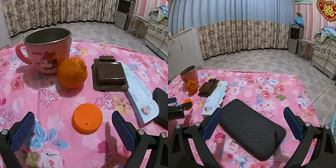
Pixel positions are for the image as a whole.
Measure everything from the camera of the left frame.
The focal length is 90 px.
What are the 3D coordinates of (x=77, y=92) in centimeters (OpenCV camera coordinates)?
(-1.0, 1.3, 14.9)

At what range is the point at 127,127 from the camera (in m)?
0.08

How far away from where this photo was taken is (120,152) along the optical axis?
0.314 ft

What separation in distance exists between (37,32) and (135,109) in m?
0.22

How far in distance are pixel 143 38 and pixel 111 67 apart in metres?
2.61

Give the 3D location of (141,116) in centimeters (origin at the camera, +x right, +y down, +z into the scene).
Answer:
(8.9, 4.8, 11.9)

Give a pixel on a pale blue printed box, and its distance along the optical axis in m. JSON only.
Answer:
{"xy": [138, 95], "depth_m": 0.145}

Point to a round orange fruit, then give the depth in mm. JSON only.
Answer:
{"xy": [72, 72], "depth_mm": 123}

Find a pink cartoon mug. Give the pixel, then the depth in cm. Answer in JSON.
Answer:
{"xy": [48, 49], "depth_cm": 11.4}

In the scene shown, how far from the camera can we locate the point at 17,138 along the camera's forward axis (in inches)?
2.24

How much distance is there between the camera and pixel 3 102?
0.379ft

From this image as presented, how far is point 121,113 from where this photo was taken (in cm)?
13.4

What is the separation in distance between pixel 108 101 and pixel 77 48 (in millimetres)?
156

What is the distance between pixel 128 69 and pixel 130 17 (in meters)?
2.59

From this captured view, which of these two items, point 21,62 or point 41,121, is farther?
point 21,62

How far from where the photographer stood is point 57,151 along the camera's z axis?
9.0 centimetres

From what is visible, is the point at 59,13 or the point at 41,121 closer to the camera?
the point at 41,121

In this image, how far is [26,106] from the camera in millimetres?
121

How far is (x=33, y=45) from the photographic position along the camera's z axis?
0.347ft

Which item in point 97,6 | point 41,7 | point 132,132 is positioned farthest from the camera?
point 97,6
